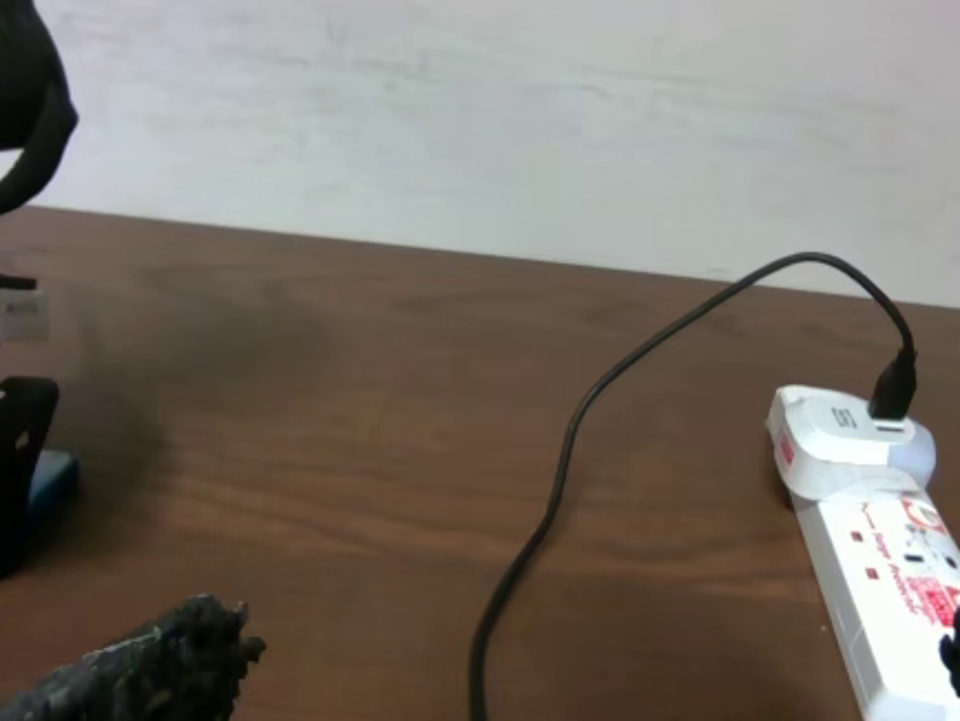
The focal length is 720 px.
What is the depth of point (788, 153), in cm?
54.2
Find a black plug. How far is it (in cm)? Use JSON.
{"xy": [894, 390], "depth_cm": 37.1}
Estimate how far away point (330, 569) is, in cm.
30.6
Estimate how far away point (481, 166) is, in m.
0.556
